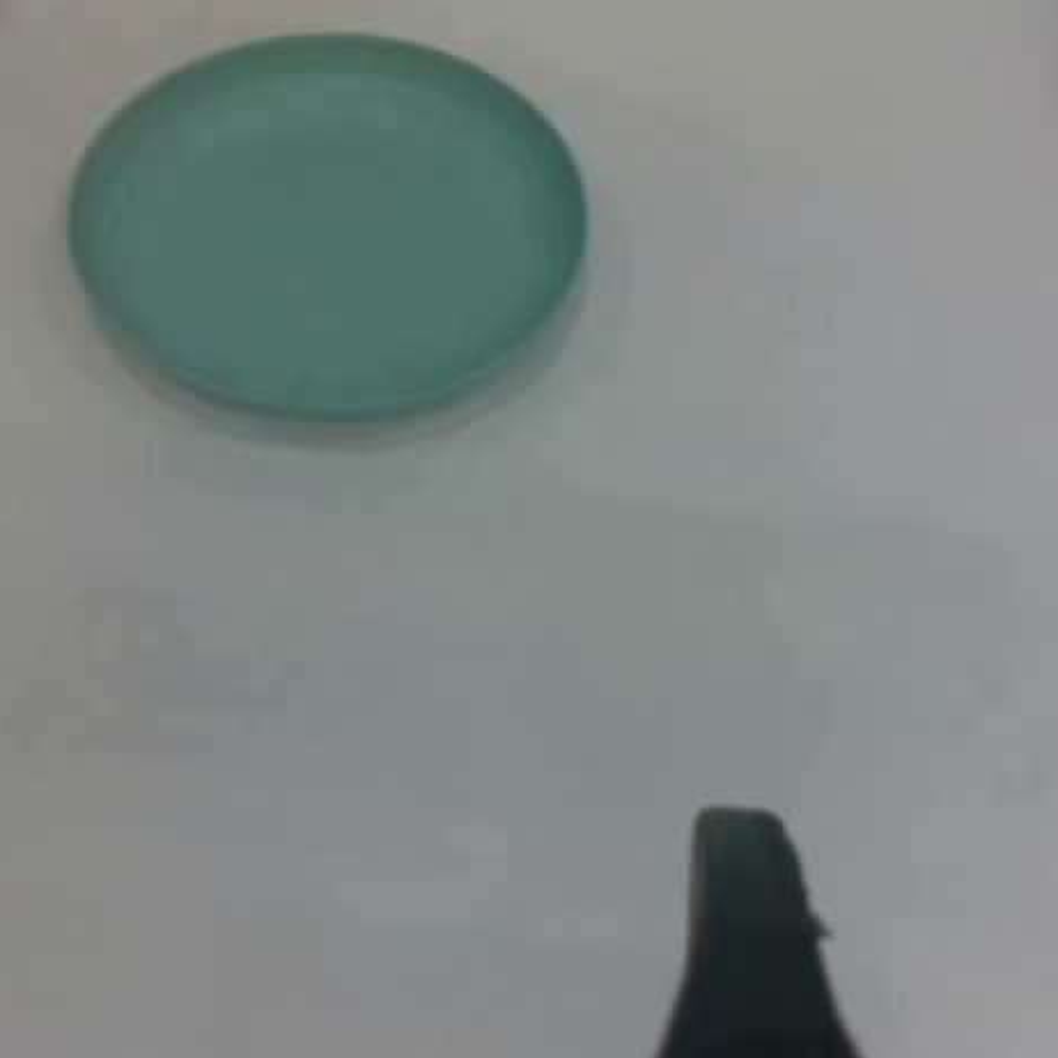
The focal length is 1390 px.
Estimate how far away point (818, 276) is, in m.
0.572
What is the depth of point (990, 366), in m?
0.552
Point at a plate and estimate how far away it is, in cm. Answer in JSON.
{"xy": [329, 223], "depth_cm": 56.9}
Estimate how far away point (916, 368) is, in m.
0.549
